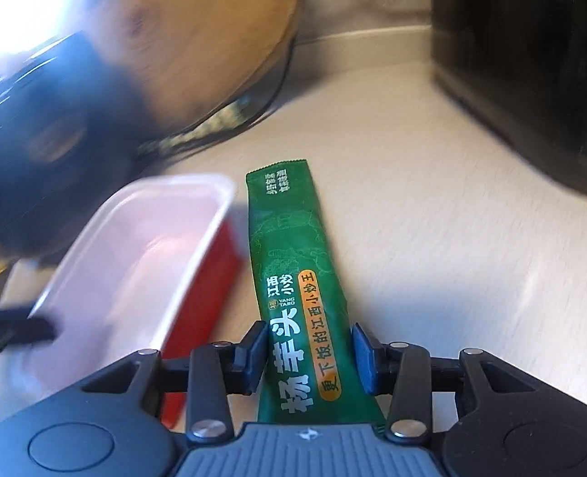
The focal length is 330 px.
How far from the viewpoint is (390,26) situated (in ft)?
1.481

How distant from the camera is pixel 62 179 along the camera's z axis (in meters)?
0.242

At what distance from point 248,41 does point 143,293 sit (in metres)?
0.283

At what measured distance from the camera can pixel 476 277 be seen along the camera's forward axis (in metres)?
0.202

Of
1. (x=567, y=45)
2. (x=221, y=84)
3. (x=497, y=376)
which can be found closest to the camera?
(x=497, y=376)

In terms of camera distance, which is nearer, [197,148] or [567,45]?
[567,45]

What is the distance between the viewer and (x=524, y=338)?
0.538 ft

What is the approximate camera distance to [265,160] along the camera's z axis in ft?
1.123

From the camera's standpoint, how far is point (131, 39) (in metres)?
0.337

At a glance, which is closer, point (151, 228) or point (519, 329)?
point (519, 329)

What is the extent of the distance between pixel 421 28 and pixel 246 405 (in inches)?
22.38

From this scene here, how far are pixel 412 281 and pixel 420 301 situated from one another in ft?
0.054

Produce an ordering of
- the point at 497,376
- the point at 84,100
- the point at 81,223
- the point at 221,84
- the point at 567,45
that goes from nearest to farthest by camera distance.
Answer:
1. the point at 497,376
2. the point at 567,45
3. the point at 84,100
4. the point at 81,223
5. the point at 221,84

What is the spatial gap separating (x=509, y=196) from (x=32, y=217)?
0.420m

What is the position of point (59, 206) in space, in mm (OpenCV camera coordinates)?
(-212, -30, 253)

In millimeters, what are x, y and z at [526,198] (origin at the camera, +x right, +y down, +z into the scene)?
(197, -36, 238)

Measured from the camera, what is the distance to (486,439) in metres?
0.046

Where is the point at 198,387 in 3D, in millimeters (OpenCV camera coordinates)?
(-22, 34, 70)

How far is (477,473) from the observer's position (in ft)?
0.127

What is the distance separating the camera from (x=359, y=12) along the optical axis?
0.433 metres

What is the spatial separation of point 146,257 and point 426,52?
513 mm

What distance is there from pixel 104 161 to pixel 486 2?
36.9cm

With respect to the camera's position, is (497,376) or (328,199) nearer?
(497,376)
